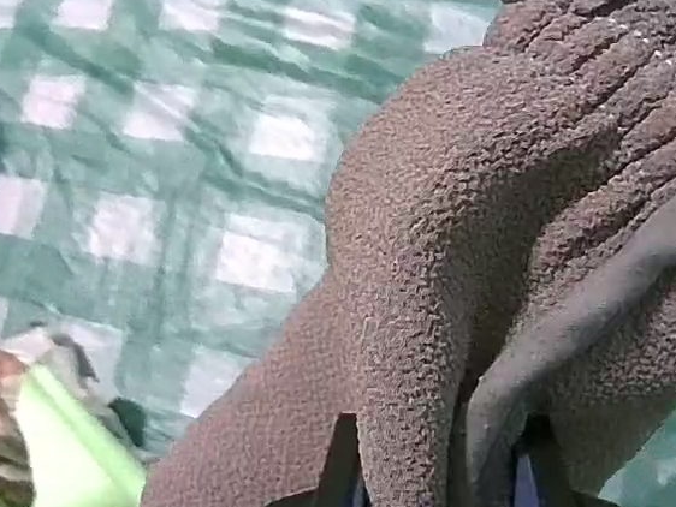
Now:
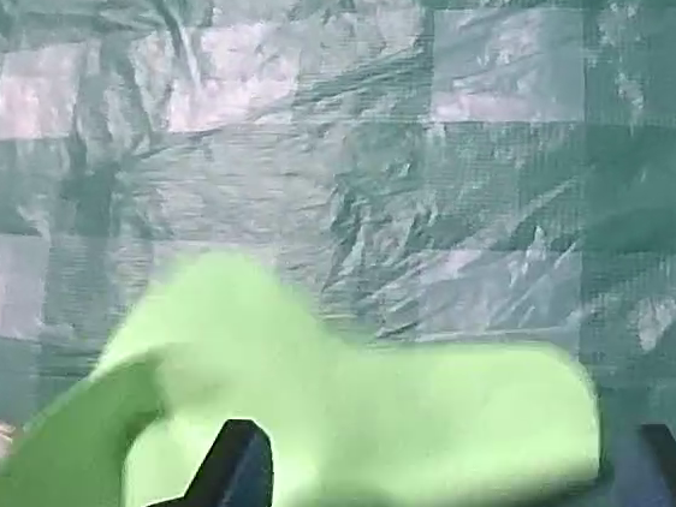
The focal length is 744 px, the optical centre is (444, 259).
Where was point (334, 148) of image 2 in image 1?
hidden
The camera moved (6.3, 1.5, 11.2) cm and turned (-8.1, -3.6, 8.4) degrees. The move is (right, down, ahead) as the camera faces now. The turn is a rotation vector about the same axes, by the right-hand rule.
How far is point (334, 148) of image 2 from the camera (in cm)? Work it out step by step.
Match in image 1: hidden, so can't triangulate
Estimated depth ≈ 17.5 cm
